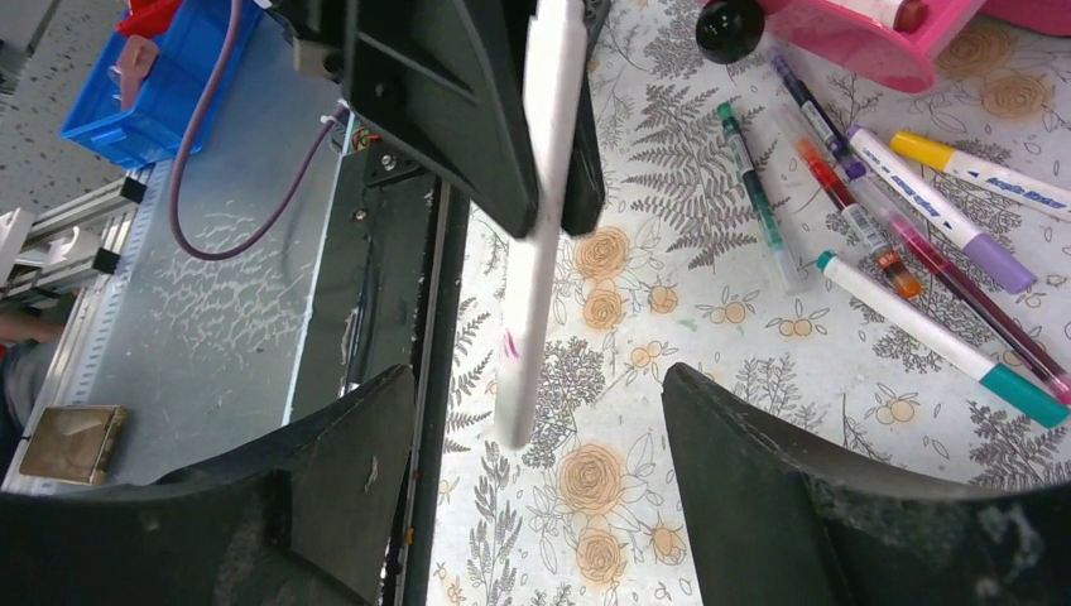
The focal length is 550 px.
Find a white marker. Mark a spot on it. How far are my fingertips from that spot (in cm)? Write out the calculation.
Where the fingertips would meet: at (537, 376), depth ≈ 14.9 cm
White marker: at (975, 243), depth ≈ 26.4 cm
Ahead = object depth - fingertip depth = 26.4 - 14.9 = 11.5 cm
Right of the fingertips ≈ 21.3 cm
Down from the fingertips ≈ -5.1 cm
Distance = √(ahead² + right² + down²) = √(11.5² + 21.3² + (-5.1)²) = 24.7 cm
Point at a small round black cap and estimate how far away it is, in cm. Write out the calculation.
Position in the image: (719, 28)
Edge pixels: (696, 32), (762, 32)
Apparent size = 762 - 696 = 66 px
Actual size ≈ 2.9 cm
Depth = focal length · actual size / apparent size = 550 · 2.9 / 66 = 24.2 cm
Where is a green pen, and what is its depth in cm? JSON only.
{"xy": [730, 126], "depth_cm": 35.4}
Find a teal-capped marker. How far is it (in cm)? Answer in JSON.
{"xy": [987, 371], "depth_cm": 24.5}
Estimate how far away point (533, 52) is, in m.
0.13
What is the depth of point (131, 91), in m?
0.65
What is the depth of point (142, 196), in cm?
73.4
